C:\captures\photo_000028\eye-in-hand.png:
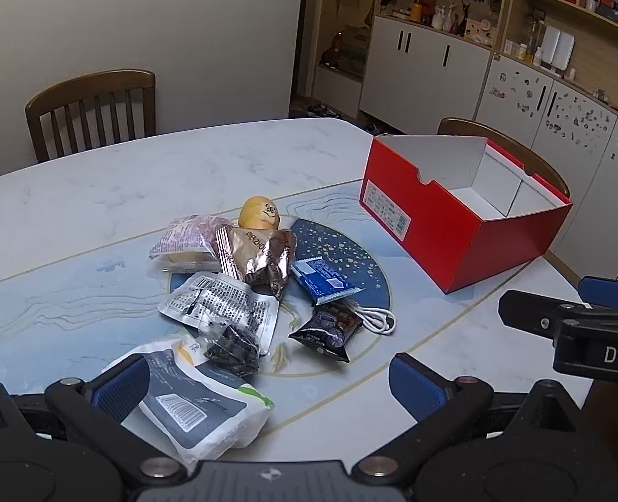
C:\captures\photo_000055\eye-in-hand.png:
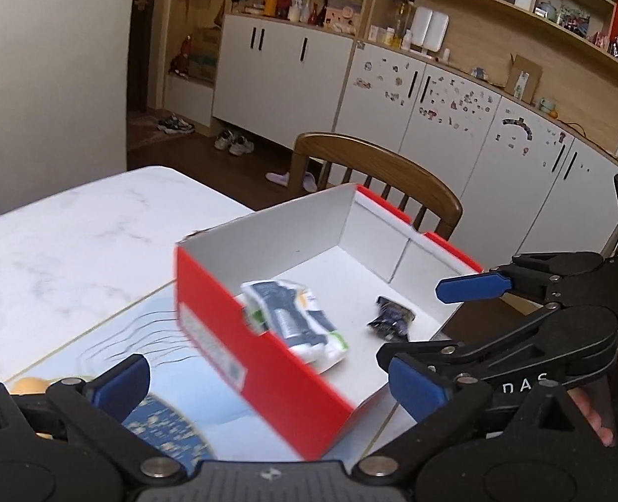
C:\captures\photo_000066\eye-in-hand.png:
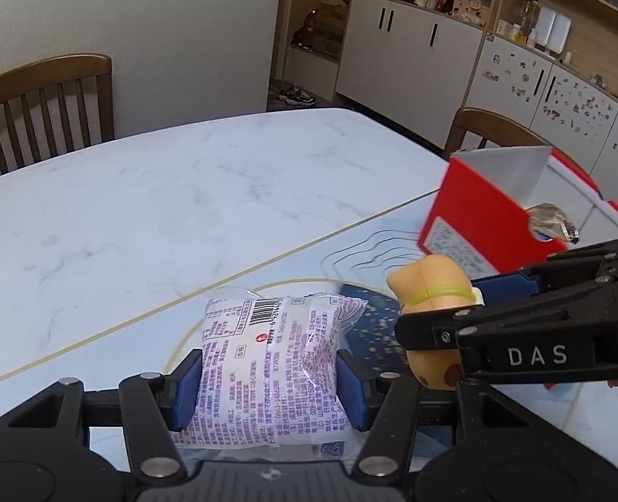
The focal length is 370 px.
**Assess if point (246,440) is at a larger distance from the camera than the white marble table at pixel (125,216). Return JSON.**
{"estimate": false}

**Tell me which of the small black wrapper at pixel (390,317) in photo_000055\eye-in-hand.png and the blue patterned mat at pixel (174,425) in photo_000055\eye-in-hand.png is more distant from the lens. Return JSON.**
{"estimate": "small black wrapper"}

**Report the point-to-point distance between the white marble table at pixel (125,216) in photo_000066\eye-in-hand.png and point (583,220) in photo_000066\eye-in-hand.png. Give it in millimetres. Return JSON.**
{"estimate_mm": 594}

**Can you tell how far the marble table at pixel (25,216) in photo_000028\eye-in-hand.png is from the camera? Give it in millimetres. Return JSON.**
{"estimate_mm": 429}

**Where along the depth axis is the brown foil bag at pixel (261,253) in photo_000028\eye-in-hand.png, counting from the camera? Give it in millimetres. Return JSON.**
{"estimate_mm": 372}

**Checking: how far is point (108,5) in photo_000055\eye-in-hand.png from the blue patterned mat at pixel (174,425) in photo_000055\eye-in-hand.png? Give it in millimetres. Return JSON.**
{"estimate_mm": 1239}

